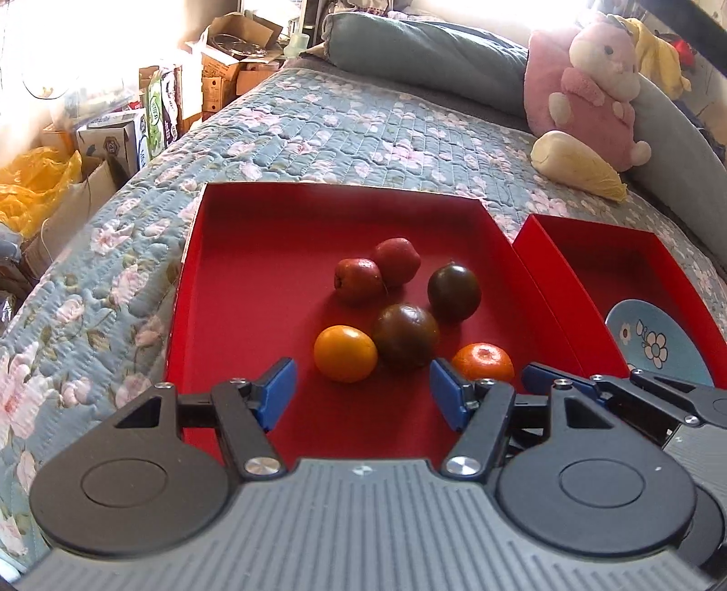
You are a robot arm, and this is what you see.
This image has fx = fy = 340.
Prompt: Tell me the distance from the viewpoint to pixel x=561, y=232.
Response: 25.9 centimeters

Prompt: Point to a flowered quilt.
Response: x=364, y=132

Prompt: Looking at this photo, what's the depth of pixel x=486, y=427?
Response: 7.5 centimeters

